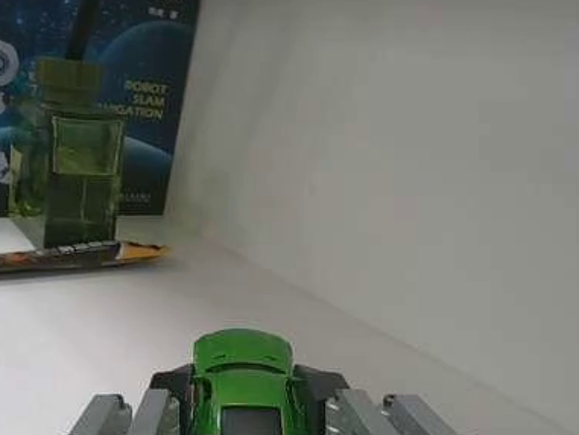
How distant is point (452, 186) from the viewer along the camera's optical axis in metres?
0.30

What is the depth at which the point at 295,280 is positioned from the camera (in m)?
0.38

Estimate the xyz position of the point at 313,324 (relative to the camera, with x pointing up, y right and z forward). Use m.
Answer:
(-0.059, 0.013, 0.327)

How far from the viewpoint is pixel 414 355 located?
311 mm

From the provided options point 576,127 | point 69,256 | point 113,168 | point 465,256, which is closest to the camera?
point 576,127

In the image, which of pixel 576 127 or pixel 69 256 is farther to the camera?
pixel 69 256

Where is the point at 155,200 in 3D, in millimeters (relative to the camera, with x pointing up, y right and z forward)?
(14, -109, 479)

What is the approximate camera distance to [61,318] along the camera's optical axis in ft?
0.90

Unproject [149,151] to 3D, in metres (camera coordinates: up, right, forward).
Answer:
(0.052, -0.110, 0.461)

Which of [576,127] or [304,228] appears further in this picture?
[304,228]

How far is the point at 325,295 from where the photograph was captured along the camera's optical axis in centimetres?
36.2

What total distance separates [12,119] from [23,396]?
0.801 feet

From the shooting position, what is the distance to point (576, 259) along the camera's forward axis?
0.854ft

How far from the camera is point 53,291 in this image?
0.990 ft

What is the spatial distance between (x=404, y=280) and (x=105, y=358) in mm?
160

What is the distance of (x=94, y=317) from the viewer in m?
0.28

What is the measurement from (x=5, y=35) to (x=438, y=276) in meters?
0.31

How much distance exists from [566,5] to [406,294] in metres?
0.15

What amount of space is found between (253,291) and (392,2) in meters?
0.18

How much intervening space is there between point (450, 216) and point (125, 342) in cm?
16.7

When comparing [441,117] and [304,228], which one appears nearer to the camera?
[441,117]

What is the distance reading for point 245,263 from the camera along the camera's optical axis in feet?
1.33

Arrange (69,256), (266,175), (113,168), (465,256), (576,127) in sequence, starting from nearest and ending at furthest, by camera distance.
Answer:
(576,127), (465,256), (69,256), (113,168), (266,175)
